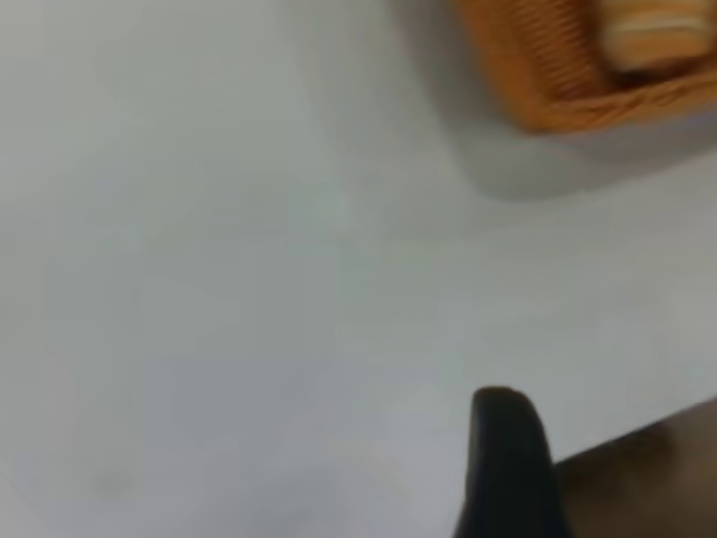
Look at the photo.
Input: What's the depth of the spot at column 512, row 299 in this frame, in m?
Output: 0.510
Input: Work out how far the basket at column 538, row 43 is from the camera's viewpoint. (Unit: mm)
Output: 545
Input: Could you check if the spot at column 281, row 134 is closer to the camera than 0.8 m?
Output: Yes.
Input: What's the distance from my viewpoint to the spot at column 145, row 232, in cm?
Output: 51.8
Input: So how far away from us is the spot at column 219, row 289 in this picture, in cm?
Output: 50.9
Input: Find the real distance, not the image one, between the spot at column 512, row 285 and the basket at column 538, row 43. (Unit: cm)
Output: 14.5
